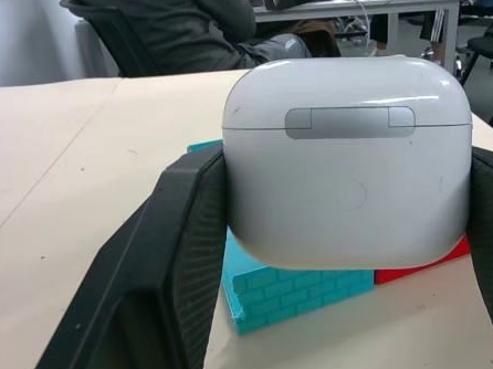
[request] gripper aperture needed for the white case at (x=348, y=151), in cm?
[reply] 5.0
